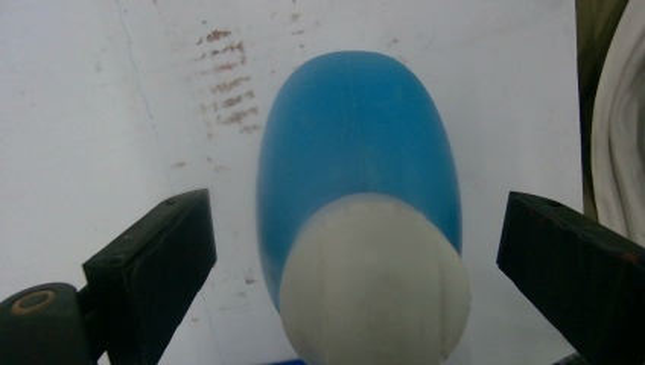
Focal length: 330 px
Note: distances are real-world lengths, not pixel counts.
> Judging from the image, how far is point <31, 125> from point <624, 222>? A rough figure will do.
roughly 53 centimeters
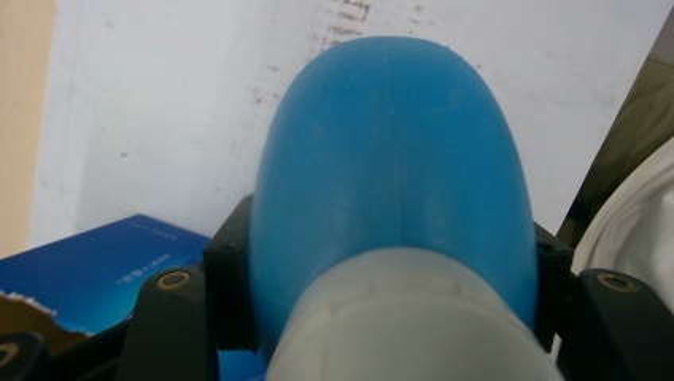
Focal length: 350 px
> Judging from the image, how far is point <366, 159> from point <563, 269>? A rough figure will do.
roughly 5 centimeters
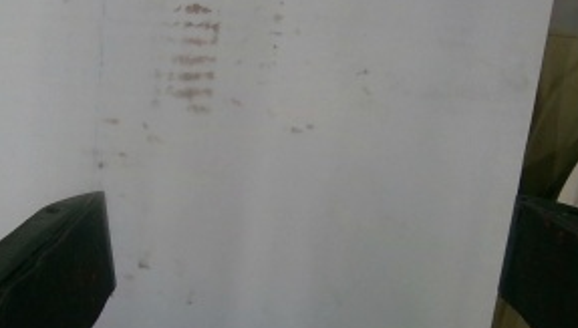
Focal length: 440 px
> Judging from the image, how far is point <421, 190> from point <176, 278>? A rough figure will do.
roughly 18 centimeters
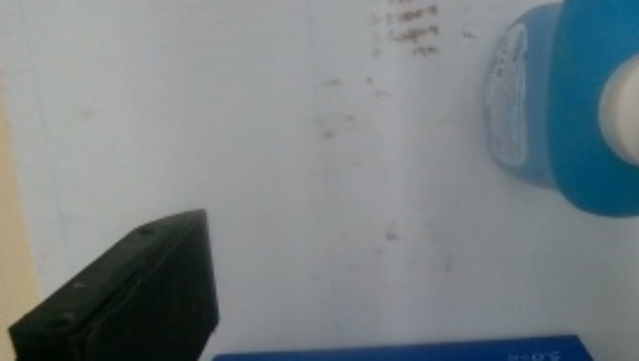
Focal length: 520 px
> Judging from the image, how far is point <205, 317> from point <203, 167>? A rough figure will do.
roughly 25 centimeters
